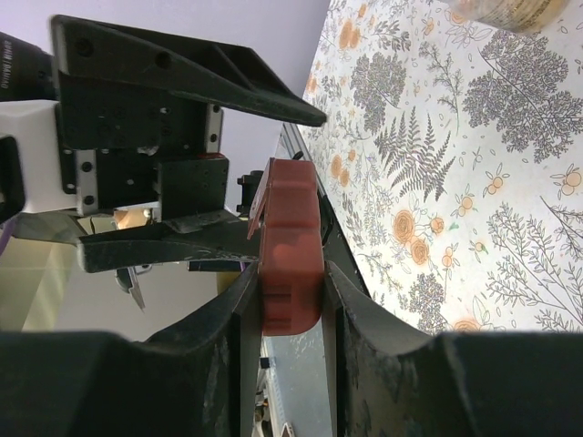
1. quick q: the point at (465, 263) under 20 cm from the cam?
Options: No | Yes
No
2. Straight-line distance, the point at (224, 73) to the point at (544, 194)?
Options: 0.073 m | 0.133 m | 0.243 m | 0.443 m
0.243 m
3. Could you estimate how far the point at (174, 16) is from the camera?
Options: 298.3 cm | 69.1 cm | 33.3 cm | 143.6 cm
69.1 cm
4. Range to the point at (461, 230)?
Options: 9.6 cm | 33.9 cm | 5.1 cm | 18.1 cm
33.9 cm
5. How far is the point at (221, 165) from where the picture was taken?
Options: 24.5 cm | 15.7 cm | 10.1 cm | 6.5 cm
24.5 cm
